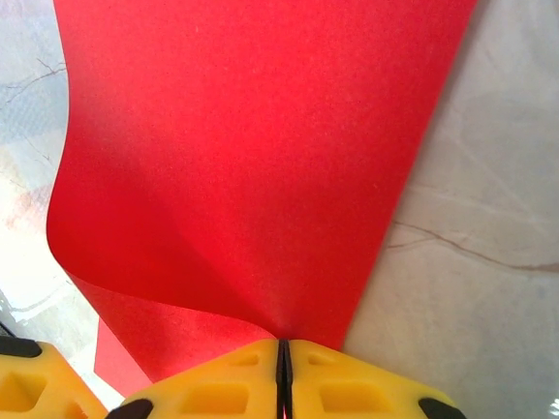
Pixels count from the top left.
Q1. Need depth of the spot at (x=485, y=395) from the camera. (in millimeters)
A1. The depth is 66 mm.

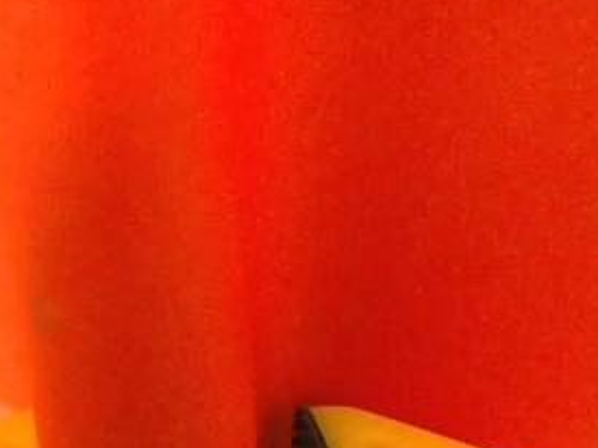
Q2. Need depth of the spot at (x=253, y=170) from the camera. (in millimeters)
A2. The depth is 82 mm.

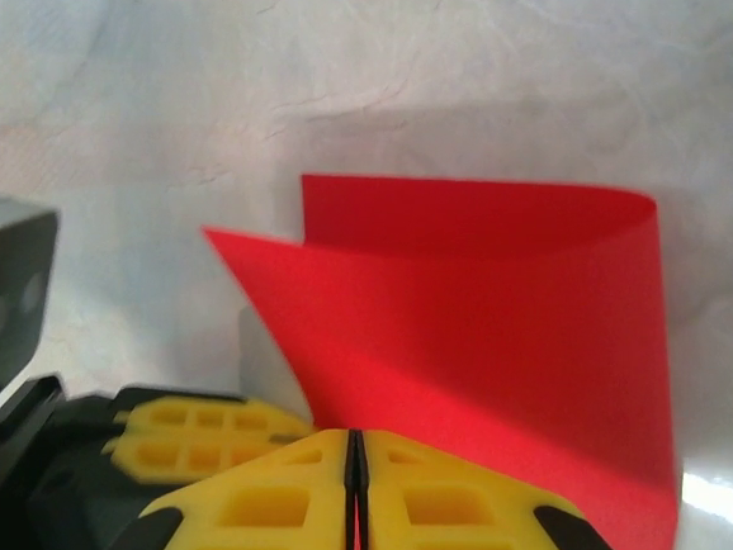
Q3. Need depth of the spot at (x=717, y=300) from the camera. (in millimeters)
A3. The depth is 85 mm.

